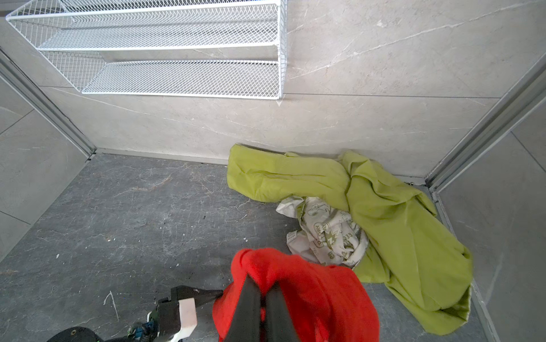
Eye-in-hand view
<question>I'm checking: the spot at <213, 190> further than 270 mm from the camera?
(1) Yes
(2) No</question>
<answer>1</answer>
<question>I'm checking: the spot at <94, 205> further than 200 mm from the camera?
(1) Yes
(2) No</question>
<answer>1</answer>
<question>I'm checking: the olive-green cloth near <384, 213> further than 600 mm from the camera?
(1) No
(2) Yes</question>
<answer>1</answer>
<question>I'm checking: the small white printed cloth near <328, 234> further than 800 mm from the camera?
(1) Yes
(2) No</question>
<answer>2</answer>
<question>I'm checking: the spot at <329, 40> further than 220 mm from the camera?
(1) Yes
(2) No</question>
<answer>1</answer>
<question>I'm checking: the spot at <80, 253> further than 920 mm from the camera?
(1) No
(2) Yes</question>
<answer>1</answer>
